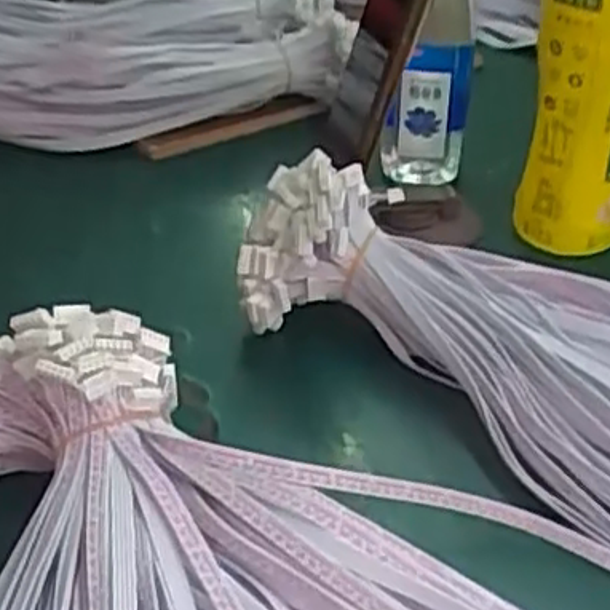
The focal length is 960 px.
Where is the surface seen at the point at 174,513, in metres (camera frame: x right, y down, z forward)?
(-0.044, 0.072, 0.332)

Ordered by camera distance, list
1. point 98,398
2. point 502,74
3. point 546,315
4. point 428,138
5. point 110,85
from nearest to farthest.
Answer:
1. point 98,398
2. point 546,315
3. point 428,138
4. point 110,85
5. point 502,74

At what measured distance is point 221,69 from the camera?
2.242 ft

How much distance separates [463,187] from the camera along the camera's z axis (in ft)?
2.053

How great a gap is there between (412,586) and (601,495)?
0.343ft

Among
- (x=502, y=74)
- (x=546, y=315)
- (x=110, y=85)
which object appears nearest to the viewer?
(x=546, y=315)

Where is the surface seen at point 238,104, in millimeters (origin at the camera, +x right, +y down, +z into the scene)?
(-47, -144, 703)

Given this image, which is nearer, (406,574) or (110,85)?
(406,574)

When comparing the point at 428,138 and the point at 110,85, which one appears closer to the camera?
the point at 428,138

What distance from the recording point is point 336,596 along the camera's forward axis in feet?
1.025

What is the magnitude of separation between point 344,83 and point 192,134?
120 mm

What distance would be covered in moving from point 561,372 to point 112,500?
195mm

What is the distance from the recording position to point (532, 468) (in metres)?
0.388

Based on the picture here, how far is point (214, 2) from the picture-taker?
78.6cm

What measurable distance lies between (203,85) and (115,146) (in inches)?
2.91

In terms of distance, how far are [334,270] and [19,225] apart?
1.162 feet

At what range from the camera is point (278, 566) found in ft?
1.057

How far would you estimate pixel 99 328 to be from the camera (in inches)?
14.77

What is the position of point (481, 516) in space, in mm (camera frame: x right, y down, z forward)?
(69, 83, 371)

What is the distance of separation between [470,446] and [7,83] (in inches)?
17.69

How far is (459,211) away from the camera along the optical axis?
0.567 meters

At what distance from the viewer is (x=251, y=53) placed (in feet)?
2.334
